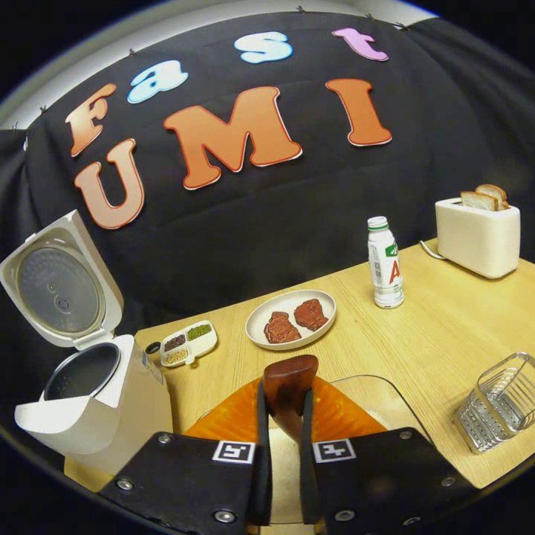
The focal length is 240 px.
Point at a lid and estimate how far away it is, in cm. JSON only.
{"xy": [89, 307], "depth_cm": 31.7}
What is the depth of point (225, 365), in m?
0.44
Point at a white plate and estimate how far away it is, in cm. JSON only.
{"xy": [284, 303], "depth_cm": 58.8}
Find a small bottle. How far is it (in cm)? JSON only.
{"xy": [383, 247], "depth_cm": 40.4}
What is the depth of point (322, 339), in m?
0.43
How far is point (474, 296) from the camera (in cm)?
36.7
